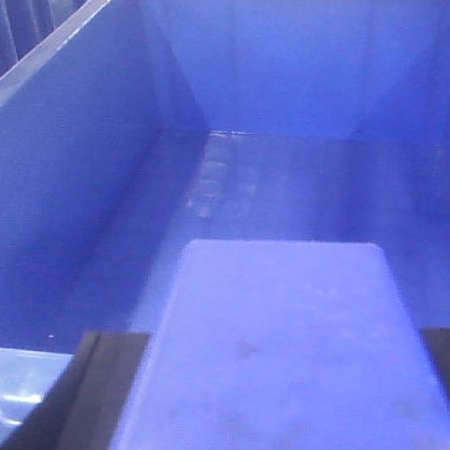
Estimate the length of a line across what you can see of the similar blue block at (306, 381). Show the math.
Actual span ≈ 3.8 cm
Opposite edges: (135, 381), (439, 381)
Span in pixels = 439 − 135 = 304 px
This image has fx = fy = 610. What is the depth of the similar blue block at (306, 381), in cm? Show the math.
Distance = focal length × actual span / span in pixels = 610 × 3.8 / 304 = 7.6 cm
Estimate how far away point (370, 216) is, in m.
0.557
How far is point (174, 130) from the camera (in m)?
0.674
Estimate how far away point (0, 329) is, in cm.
39.7
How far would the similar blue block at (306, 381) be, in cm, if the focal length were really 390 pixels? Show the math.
Distance = focal length × actual span / span in pixels = 390 × 3.8 / 304 = 4.9 cm
